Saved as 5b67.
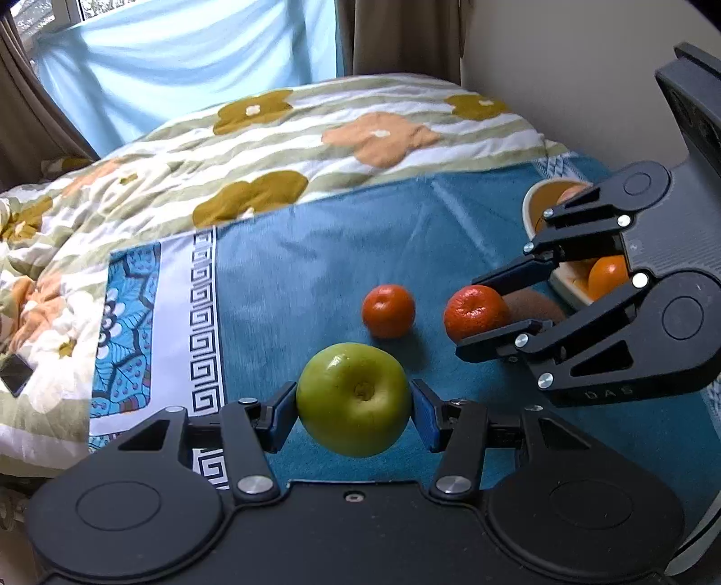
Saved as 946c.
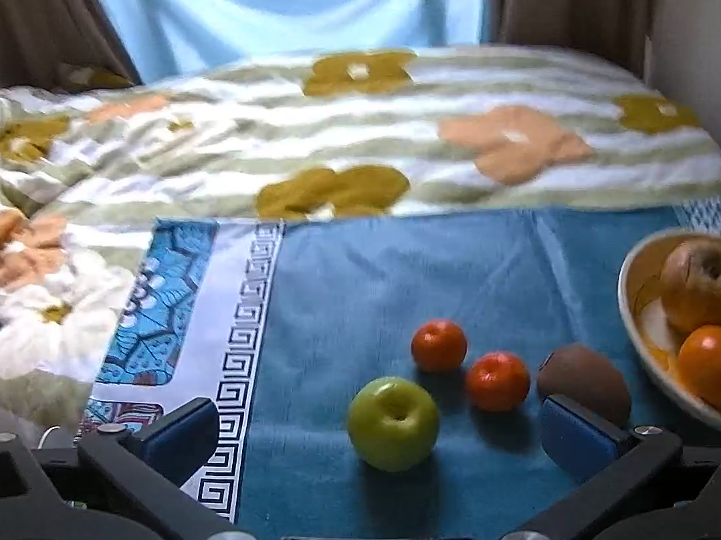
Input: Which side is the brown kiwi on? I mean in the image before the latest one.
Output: right
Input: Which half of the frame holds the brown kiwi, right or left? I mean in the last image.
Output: right
